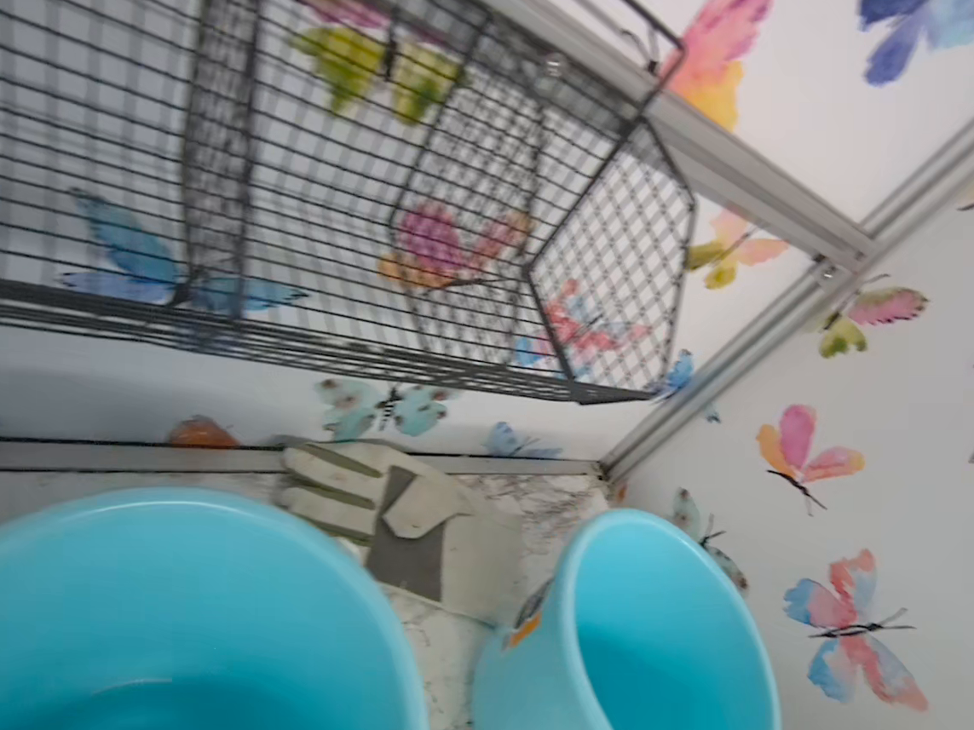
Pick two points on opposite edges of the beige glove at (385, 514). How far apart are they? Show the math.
Real size: about 25.2 cm
Edges: (284, 464), (515, 579)
Size in pixels = sqrt((515 - 284)^2 + (579 - 464)^2) = 258 px
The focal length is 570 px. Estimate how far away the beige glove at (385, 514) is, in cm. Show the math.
Distance from the camera = focal length * real size / size in pixels = 570 * 25.2 / 258 = 55.7 cm
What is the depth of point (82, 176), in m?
0.299
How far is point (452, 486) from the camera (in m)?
0.615
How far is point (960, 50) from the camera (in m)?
0.432
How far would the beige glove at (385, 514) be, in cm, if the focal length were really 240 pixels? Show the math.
Distance from the camera = focal length * real size / size in pixels = 240 * 25.2 / 258 = 23.4 cm
